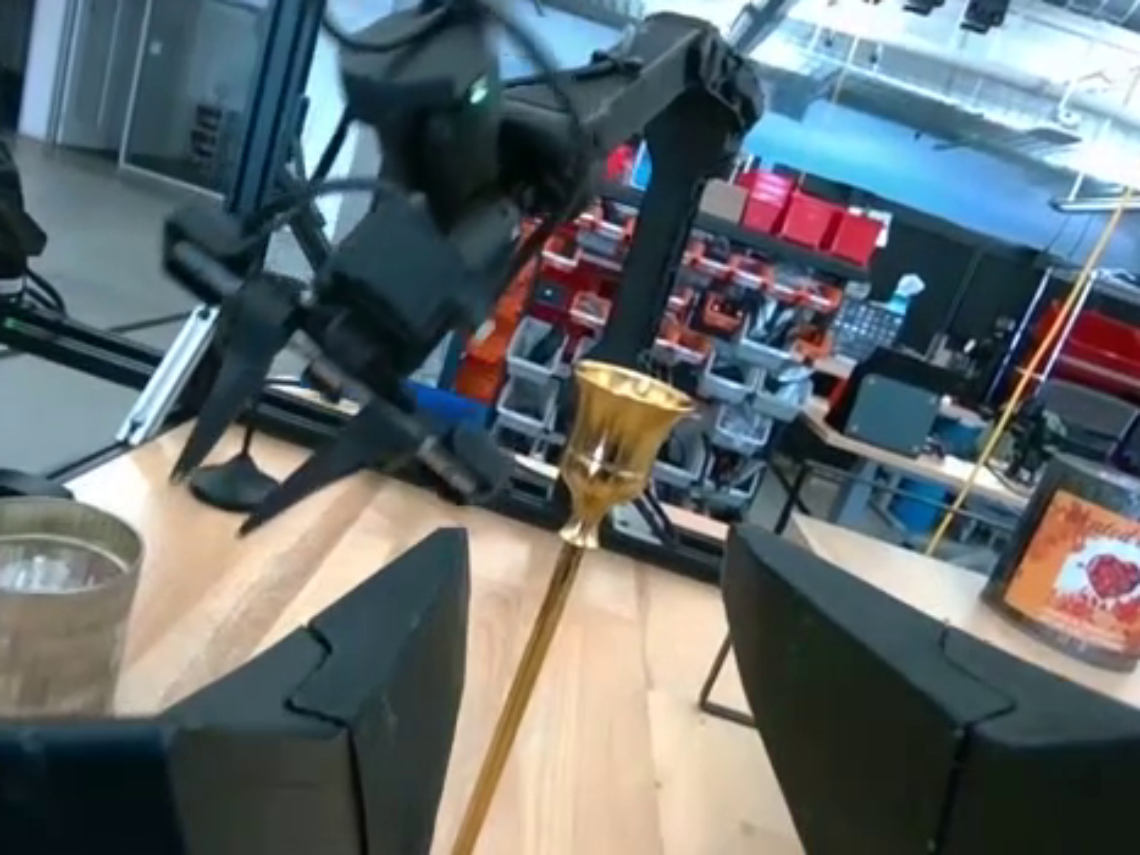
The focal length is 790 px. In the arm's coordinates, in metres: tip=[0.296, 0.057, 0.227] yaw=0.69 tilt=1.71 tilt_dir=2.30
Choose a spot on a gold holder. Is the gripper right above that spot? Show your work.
Gold holder: pixel (631, 404)
Going straight down, the gripper lands: below the picture
Gap right in the picture ≈ 0.015 m
Gap up in the picture ≈ 0.091 m
Picture right, in the arm's axes = (cos(yaw), sin(yaw)) = (cos(0.69), sin(0.69)) = (0.771, 0.637)
Picture up, in the arm's axes = (-sin(yaw), cos(yaw)) = (-0.637, 0.771)
Move = gap right × picture right + gap up × picture up = 0.015 × (0.771, 0.637) + 0.091 × (-0.637, 0.771) = (-0.046, 0.080) m
Target = tip + move = (0.296, 0.057) + (-0.046, 0.080) = (0.250, 0.137) m
Length of the move = √((-0.046)² + 0.080²) = 0.092 m
Lined up (within 0.02 m)? 0.092 ≥ 0.02, so no
